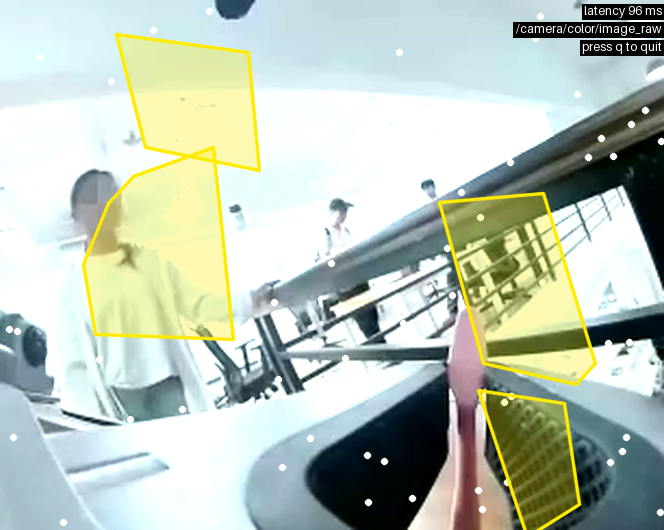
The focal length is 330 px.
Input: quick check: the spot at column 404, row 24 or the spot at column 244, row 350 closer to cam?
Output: the spot at column 404, row 24
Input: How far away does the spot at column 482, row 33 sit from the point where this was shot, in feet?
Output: 8.2 ft
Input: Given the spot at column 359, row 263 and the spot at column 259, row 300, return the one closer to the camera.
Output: the spot at column 359, row 263
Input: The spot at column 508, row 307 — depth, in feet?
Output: 7.9 ft
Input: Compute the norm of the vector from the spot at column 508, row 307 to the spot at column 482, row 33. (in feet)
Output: 8.8 ft
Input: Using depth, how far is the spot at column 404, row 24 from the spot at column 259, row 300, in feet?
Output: 7.4 ft
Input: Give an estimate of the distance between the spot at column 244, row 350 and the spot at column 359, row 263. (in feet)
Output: 9.3 ft
